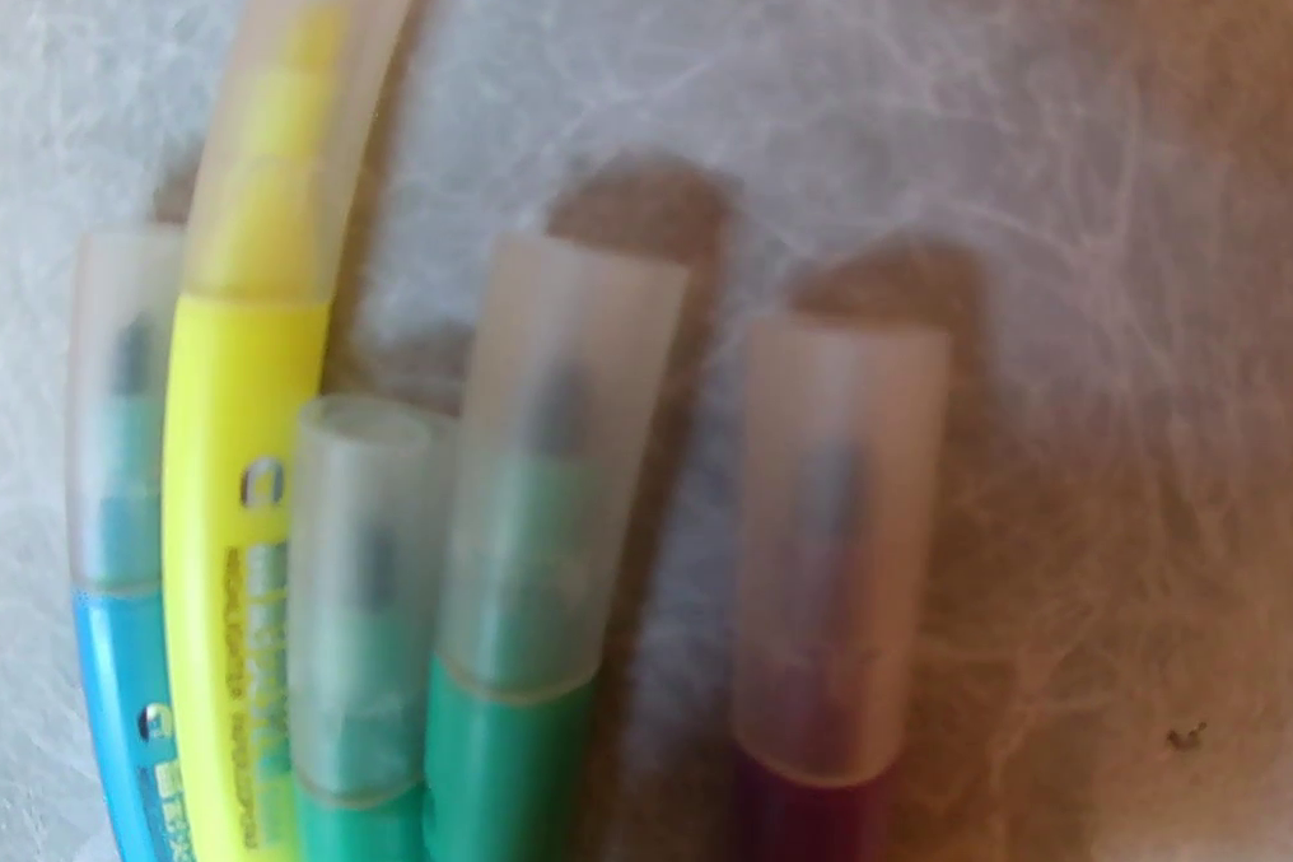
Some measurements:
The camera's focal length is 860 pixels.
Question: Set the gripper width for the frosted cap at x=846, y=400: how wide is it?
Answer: 0.6 in

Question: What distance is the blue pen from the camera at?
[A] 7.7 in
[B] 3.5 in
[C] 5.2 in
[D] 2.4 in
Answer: [D]

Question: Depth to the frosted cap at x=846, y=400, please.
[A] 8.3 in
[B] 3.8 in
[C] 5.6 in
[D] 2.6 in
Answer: [D]

